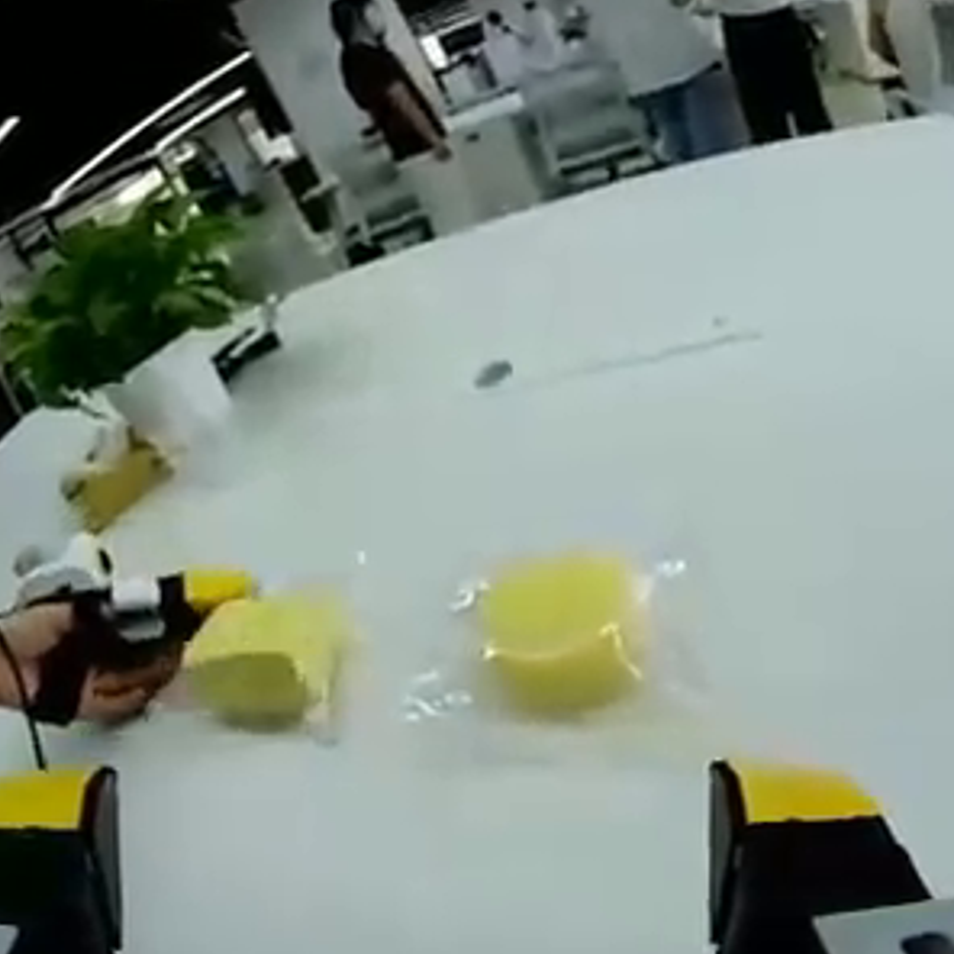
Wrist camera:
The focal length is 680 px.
> Is the yellow silicone block at pixel column 559, row 617 under 200 mm across?
Options: Yes | No
Yes
> The potted plant is the destination. Which way should the yellow silicone block at pixel column 559, row 617 be pushed: left or right?
Options: right | left
left
> In the image, to move the yellow silicone block at pixel column 559, row 617 to the potted plant, is the direction down or up?
Options: up | down
up
> Is the potted plant at a larger or smaller distance from the camera than the yellow silicone block at pixel column 559, row 617? Say farther or closer.
Options: farther | closer
farther
